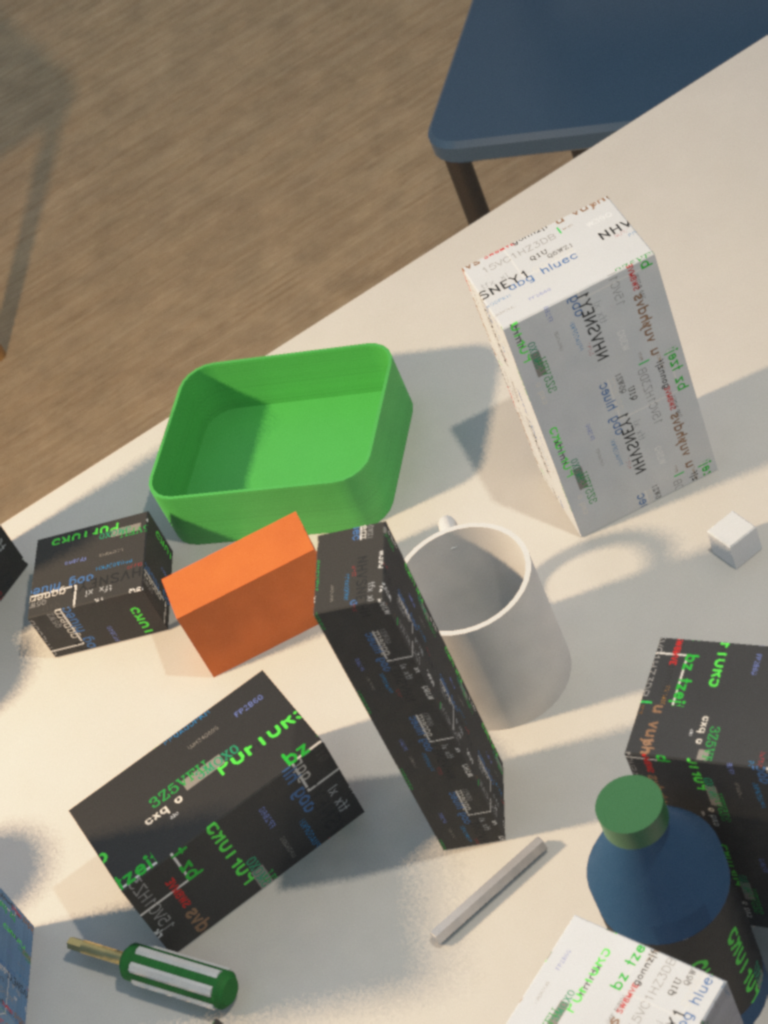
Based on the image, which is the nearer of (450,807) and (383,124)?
(450,807)

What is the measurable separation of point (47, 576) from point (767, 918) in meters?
0.52

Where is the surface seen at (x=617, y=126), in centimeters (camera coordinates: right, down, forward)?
(24.4, -40.2, 201.4)

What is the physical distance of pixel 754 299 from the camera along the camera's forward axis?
49.77 inches

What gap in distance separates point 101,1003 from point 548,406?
41.5 cm

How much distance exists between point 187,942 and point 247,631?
202mm

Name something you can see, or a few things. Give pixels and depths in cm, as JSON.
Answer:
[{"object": "box", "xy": [217, 811], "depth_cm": 103.1}]

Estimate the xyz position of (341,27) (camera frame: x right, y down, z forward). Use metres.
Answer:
(-0.071, -0.804, 3.201)

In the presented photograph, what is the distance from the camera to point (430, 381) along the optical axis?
131.3 centimetres

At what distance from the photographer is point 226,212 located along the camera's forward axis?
9.682ft

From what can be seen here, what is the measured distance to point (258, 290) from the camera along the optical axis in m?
2.79

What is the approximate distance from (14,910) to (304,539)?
0.897 ft

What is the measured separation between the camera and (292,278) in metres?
2.79

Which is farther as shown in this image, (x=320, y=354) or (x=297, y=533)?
(x=320, y=354)

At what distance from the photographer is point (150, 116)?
10.522 feet

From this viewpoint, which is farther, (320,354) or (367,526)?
(320,354)

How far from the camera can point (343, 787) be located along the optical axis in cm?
106.7

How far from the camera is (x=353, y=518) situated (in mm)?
1232
